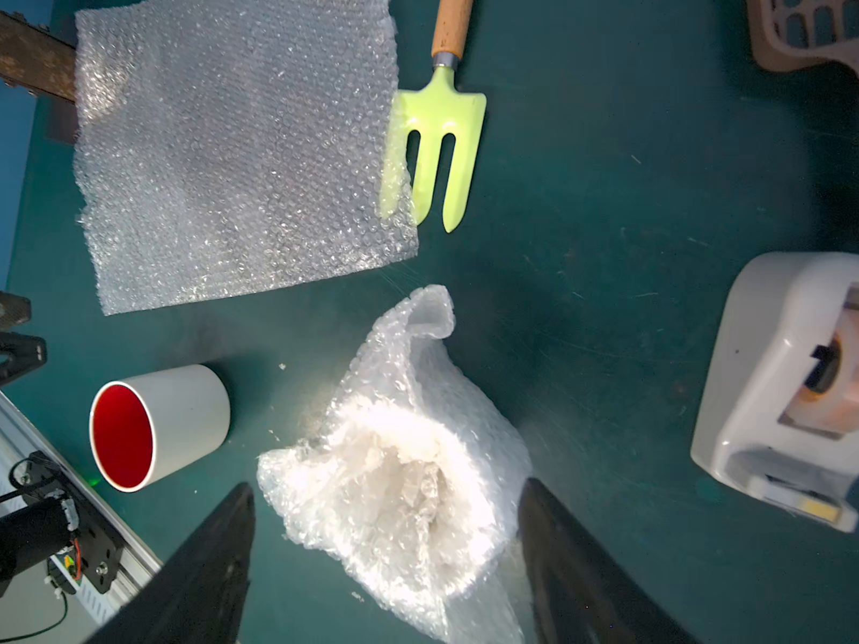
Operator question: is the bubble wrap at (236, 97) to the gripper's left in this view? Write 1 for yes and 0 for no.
1
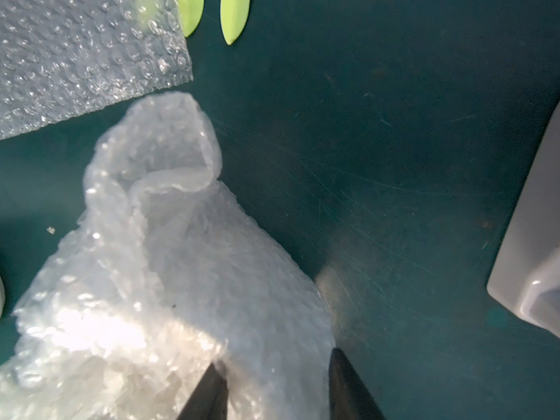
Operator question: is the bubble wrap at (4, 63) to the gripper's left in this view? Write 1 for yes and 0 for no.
1
